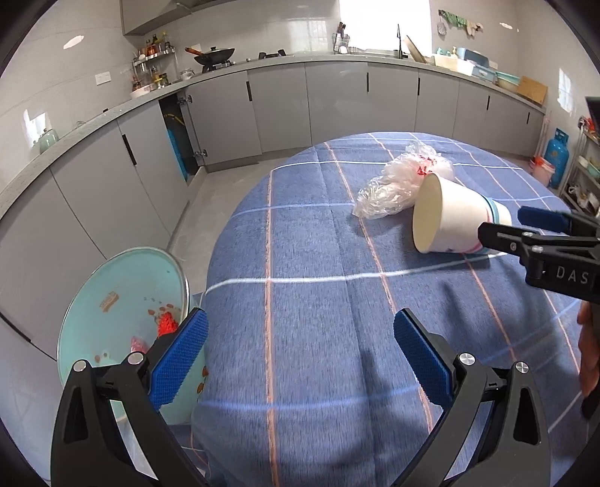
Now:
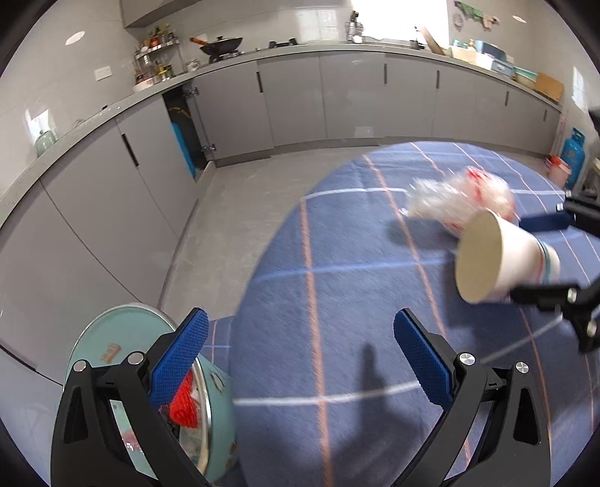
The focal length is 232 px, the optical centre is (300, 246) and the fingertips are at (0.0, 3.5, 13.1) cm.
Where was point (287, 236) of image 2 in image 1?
[257, 190]
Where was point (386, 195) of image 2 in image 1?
[335, 165]
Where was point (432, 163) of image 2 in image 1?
[381, 145]
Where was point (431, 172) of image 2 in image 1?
[379, 151]
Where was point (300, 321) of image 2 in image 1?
[259, 234]
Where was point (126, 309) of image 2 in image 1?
[129, 253]
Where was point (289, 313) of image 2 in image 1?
[252, 230]
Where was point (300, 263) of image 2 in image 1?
[264, 204]
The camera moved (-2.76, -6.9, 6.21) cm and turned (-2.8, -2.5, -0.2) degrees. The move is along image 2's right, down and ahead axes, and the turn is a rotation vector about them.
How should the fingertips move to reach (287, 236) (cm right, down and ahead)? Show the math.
Same point in image 1: (257, 190)
Lens distortion: small
With the camera's turn undone = (257, 190) rotated by (2.8, 2.5, 0.2) degrees = (267, 178)
Parallax in y = 178 - 236 = -58 px
Pixels from centre = 178 - 246 = -68 px
Depth = (focal length * move down - pixels from centre * move ahead) / parallax = (232 * (-6.9) - (-68) * 6.21) / (-58) = (-1600.8 - (-422.28)) / (-58) = -1178.52 / (-58) = 20.3 cm
Right of the camera = (x - centre x) * depth / focal length = (287 - 300) * 20.3 / 232 = -1.1 cm
Down from the camera = (y - centre y) * depth / focal length = (236 - 246) * 20.3 / 232 = -0.9 cm
From the fingertips = (right, down, depth) - fingertips = (-1.1, -0.9, 20.3) - (0.0, 3.5, 13.1) = (-1.1, -4.4, 7.2) cm
Is that point where the fingertips would close? no
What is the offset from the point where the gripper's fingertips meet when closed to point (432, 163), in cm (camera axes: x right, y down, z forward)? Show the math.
Same point in image 1: (381, 145)
Lens distortion: too large to triangulate
Depth by eye: about 25.9 cm
Right of the camera: about 17.6 cm
Down from the camera: about -11.1 cm
From the fingertips = (right, down, depth) - fingertips = (17.6, -11.1, 25.9) - (0.0, 3.5, 13.1) = (17.6, -14.6, 12.8) cm
Is that point where the fingertips would close? no
